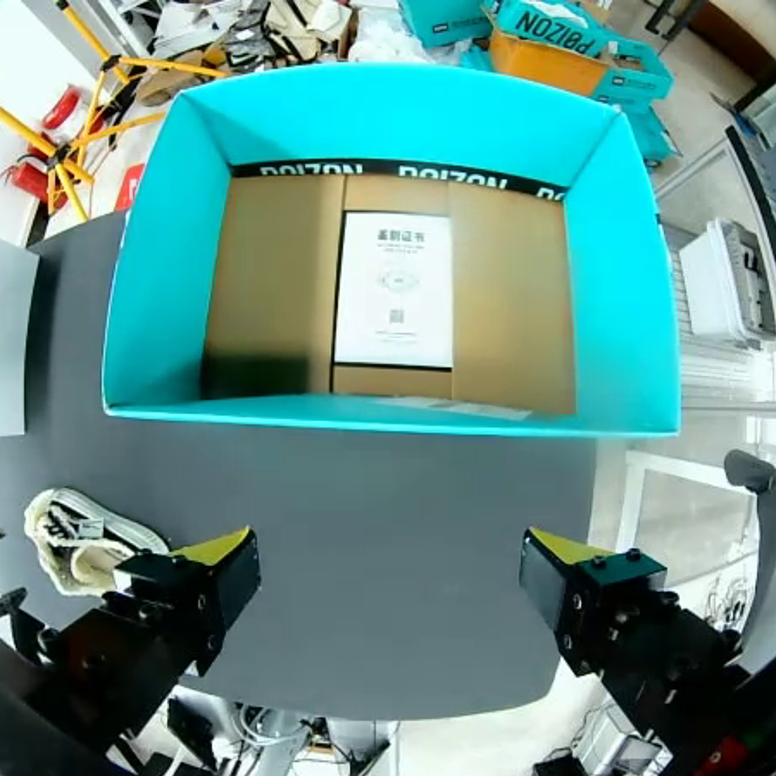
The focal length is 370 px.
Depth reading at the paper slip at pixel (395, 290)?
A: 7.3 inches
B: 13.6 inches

B

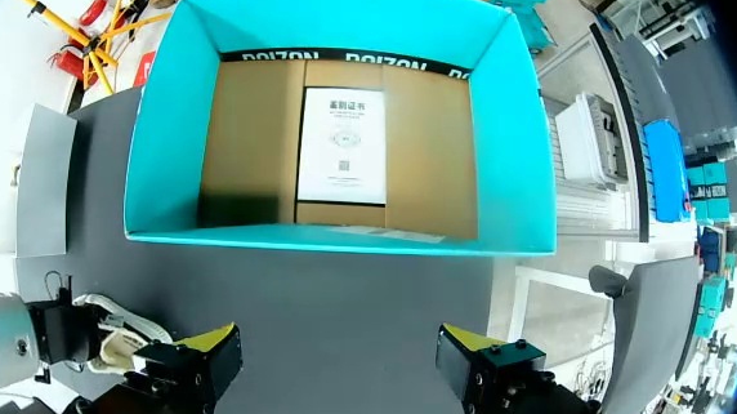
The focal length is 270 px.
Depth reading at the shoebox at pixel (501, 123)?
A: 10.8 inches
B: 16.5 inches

A

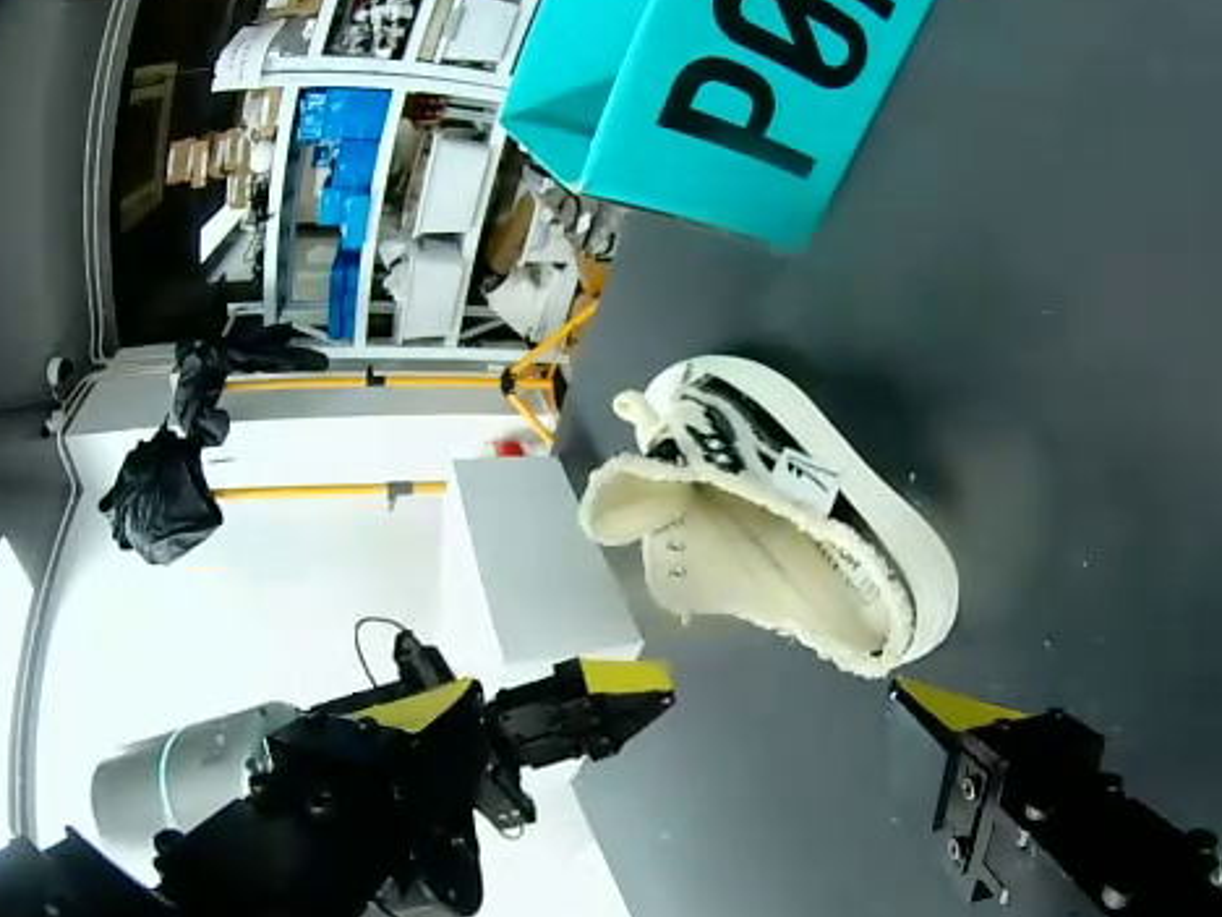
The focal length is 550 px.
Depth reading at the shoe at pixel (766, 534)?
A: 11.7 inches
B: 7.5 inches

A

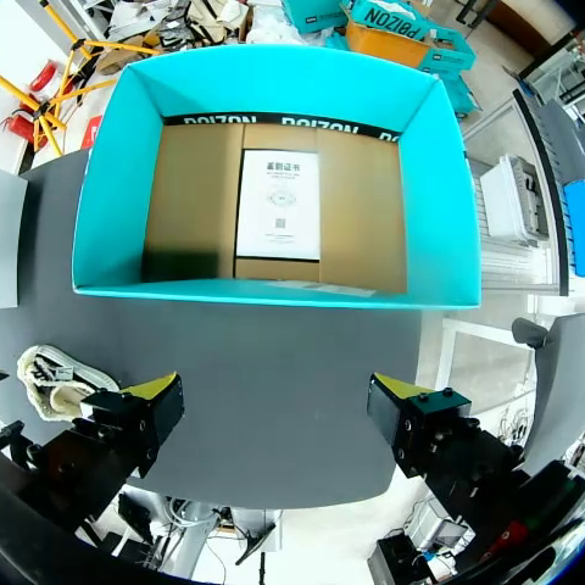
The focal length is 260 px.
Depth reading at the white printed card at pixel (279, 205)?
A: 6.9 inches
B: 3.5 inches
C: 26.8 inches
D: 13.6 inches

D

